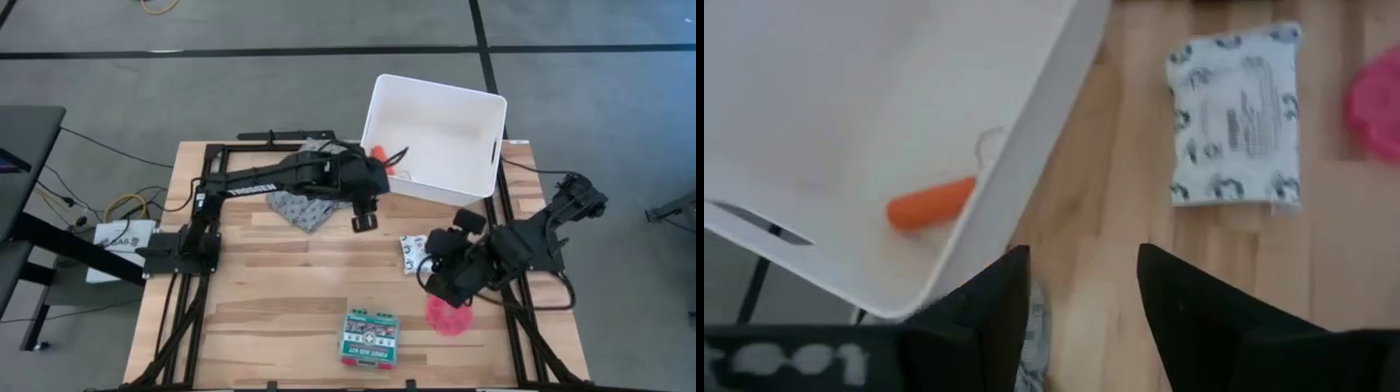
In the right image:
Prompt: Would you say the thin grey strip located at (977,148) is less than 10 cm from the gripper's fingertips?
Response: No.

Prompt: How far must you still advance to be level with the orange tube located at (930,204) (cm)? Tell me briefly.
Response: I'd say 26.8 cm.

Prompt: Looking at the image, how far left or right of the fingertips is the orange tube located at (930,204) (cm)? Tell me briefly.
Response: My estimate is 14.9 cm left.

